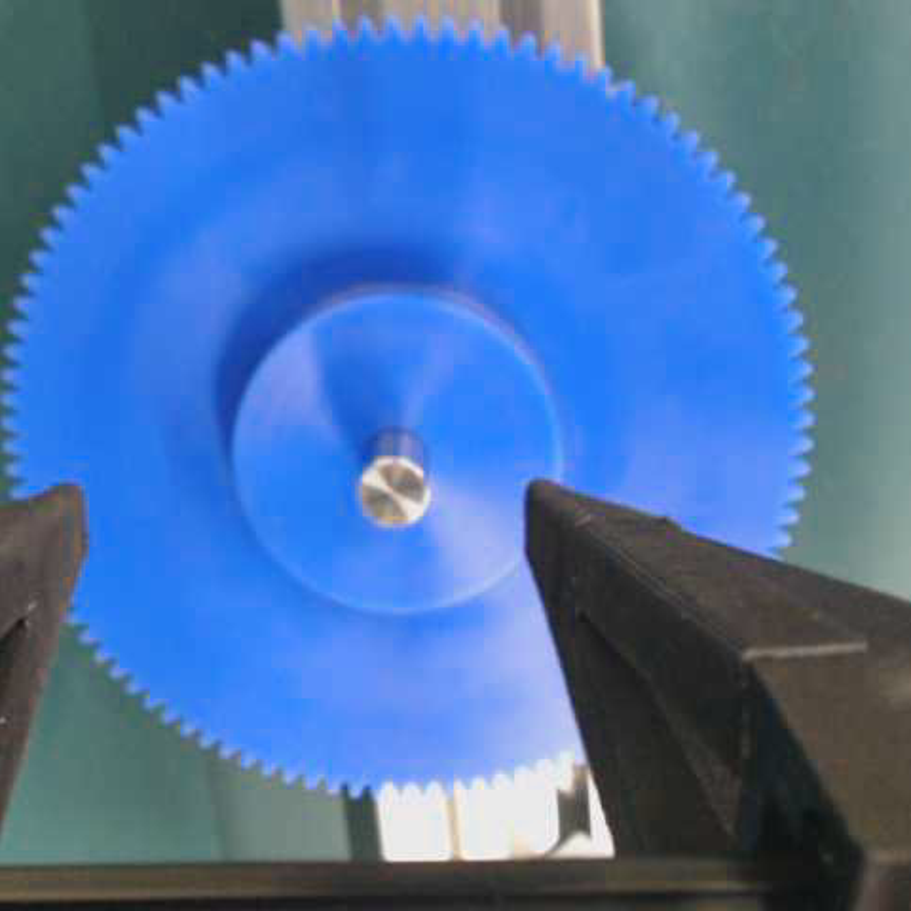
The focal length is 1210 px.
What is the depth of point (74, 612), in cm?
24.6
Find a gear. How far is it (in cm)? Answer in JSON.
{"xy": [390, 276], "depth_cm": 22.3}
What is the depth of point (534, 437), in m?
0.225
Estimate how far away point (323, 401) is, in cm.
22.3
